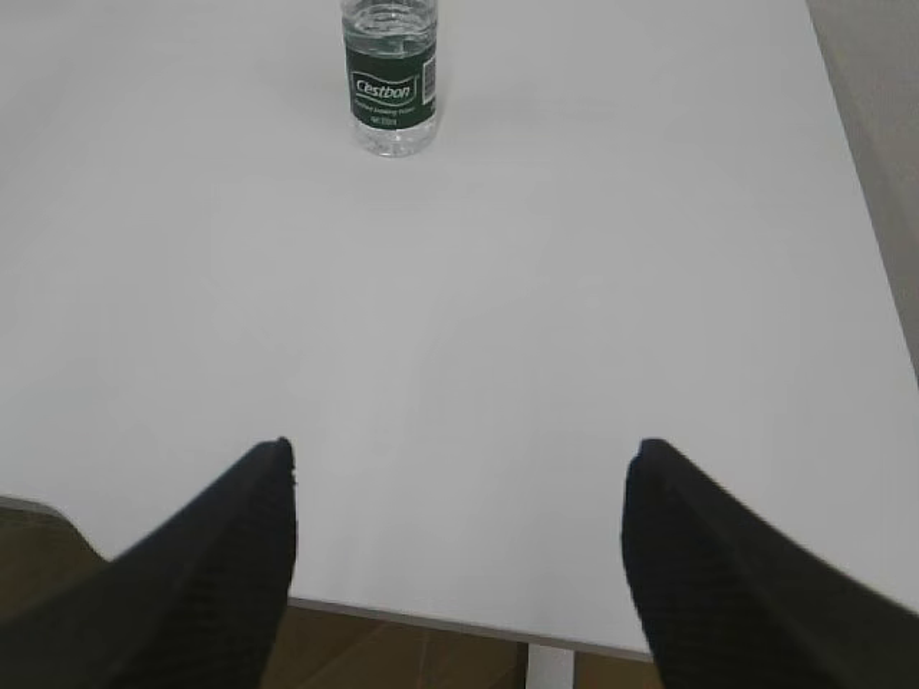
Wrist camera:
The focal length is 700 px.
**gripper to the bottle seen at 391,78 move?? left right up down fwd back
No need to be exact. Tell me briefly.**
That's 34 mm to the left, 27 mm up and 368 mm forward.

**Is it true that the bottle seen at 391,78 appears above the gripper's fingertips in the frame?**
Yes.

